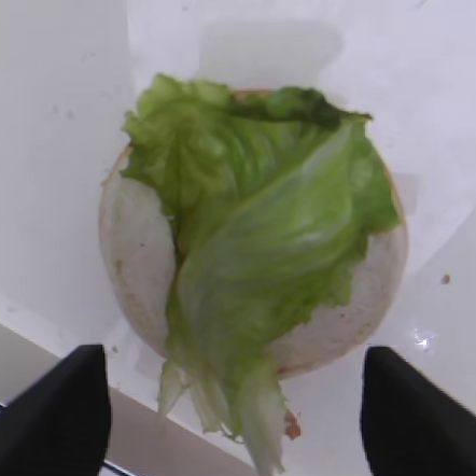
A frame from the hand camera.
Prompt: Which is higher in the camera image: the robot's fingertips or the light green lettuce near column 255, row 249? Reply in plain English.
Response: In the camera image, the light green lettuce near column 255, row 249 appears higher than the robot's fingertips.

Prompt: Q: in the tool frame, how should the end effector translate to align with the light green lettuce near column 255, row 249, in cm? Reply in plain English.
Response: Shift it 0.5 cm to the right and 2.5 cm up.

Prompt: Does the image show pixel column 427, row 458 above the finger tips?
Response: No.

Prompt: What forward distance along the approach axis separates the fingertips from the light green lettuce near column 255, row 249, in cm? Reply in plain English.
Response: 2.3 cm forward.

